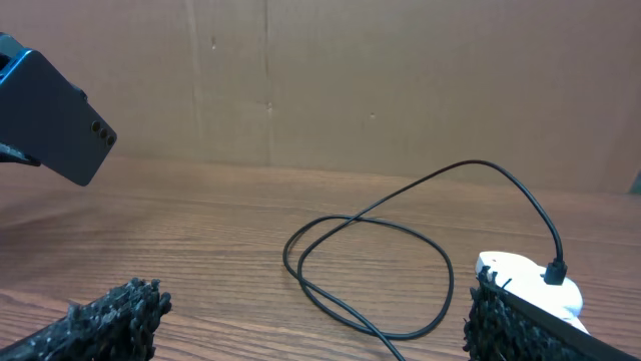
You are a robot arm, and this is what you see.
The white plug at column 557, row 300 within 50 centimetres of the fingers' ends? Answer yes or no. Yes.
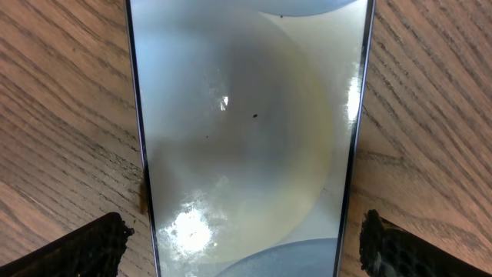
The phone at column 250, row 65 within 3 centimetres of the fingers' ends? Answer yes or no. No.
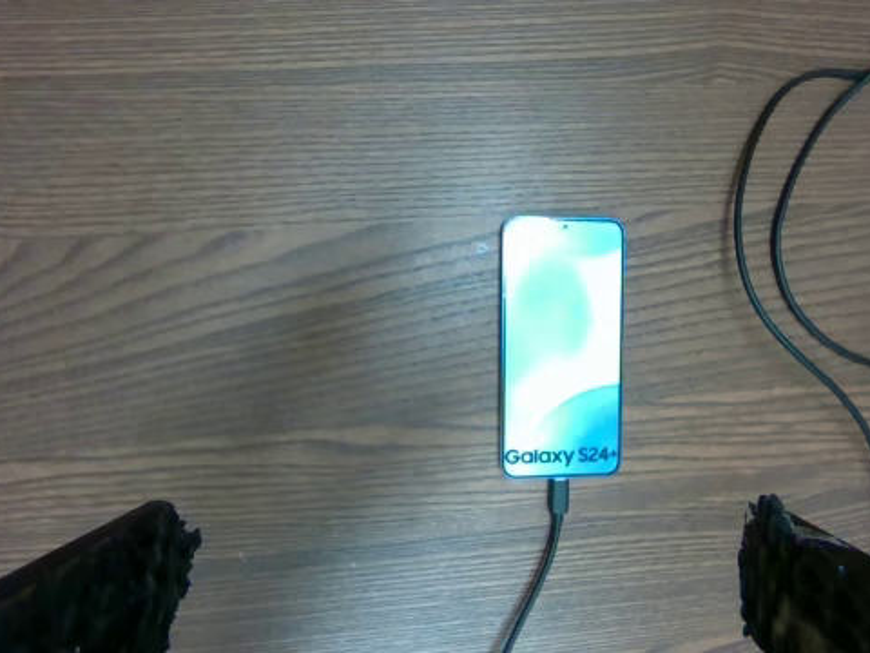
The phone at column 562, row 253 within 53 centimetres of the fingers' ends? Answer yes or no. Yes.
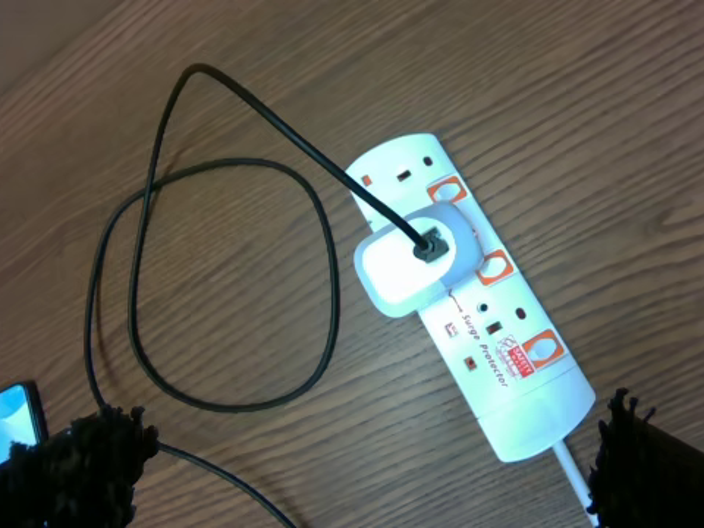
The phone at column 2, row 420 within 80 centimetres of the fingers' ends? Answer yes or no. Yes.
